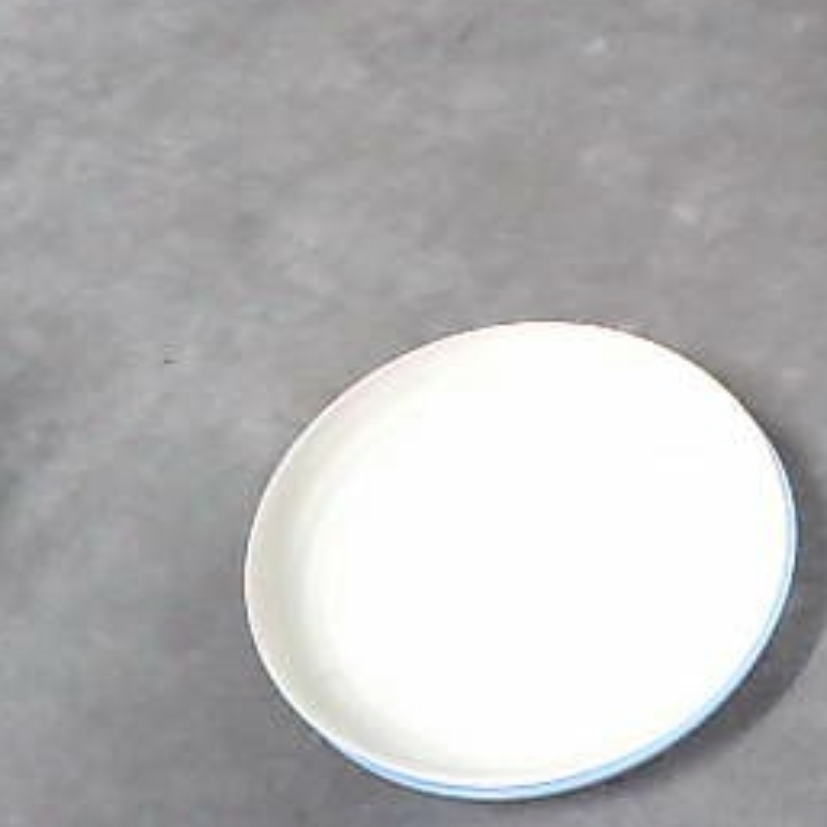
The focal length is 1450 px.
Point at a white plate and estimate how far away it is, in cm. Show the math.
Position in the image: (519, 564)
Endpoints: (336, 743), (704, 374)
Apparent size = √((704 − 336)² + (743 − 374)²) = 521 px
True size ≈ 19.7 cm
Distance from the camera = focal length × true size ÷ apparent size = 1450 × 19.7 ÷ 521 = 54.8 cm
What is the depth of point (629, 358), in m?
0.58
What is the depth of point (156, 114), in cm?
77.4
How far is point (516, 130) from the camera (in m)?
0.71
